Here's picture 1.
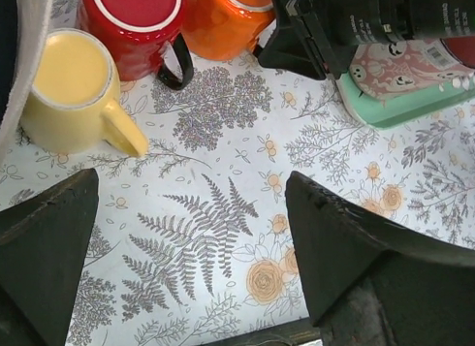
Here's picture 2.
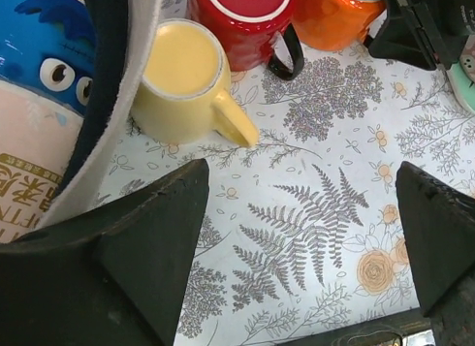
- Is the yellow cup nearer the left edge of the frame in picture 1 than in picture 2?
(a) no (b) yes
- b
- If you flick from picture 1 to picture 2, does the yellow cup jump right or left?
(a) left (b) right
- b
